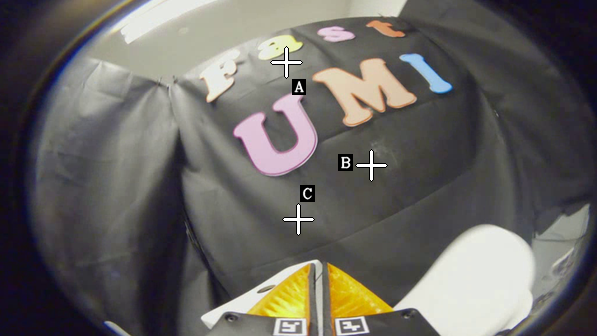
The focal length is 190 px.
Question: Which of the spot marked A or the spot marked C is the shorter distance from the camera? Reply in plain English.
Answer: The spot marked C sits closer.

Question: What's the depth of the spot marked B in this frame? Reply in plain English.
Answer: Maybe 596 millimetres.

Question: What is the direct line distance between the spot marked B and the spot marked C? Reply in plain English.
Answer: approx 313 millimetres

